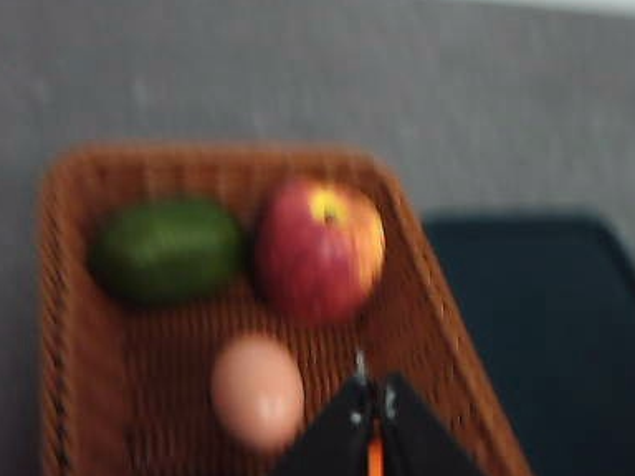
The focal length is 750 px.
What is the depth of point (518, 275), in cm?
51.4
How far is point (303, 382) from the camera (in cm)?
40.3
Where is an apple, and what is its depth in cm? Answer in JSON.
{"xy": [319, 248], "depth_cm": 38.1}
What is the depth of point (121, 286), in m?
0.377
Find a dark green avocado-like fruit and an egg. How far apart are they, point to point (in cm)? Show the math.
Dark green avocado-like fruit: pixel (166, 248), depth ≈ 37.5 cm
Egg: pixel (257, 392), depth ≈ 34.5 cm
Difference in the image plane ≈ 8.2 cm
Depth difference = 37.5 − 34.5 = 3.0 cm
Distance = √(difference in the image plane² + depth difference²) = √(8.2² + 3.0²) = 8.7 cm
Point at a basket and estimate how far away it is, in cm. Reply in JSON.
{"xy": [81, 369], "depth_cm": 32.6}
